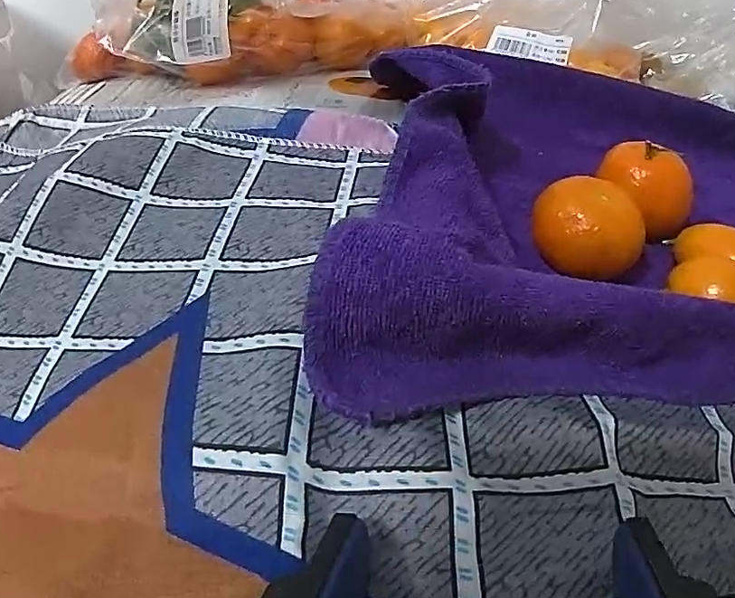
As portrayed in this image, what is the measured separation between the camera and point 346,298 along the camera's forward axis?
5.30 inches

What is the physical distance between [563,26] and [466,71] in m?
0.175

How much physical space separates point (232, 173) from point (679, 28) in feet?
1.094

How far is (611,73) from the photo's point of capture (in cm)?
32.2

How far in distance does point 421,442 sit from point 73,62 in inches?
14.61

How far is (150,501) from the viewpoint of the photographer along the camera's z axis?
0.389 ft

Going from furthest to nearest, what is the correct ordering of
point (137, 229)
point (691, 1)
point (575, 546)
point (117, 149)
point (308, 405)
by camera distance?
point (691, 1) → point (117, 149) → point (137, 229) → point (308, 405) → point (575, 546)

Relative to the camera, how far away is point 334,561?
92 millimetres

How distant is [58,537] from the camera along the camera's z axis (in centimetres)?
11.1

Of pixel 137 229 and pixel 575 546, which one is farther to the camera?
pixel 137 229

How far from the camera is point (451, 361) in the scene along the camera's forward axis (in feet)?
0.462

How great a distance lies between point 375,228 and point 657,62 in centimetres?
33.4

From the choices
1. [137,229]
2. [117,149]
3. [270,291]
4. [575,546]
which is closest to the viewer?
[575,546]

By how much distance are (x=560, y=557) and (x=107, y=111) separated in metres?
0.308

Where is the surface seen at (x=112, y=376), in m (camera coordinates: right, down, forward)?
(-0.075, 0.019, 0.148)

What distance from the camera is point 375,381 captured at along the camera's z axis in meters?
0.138

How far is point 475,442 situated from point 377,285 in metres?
0.048

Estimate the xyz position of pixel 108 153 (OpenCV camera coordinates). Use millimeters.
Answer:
(-120, -69, 229)

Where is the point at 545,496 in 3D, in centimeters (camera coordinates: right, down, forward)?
(4.4, 4.9, 12.7)

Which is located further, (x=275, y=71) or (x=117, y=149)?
(x=275, y=71)

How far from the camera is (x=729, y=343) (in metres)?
0.139

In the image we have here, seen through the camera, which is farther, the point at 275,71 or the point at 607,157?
the point at 275,71

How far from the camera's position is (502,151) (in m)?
0.261
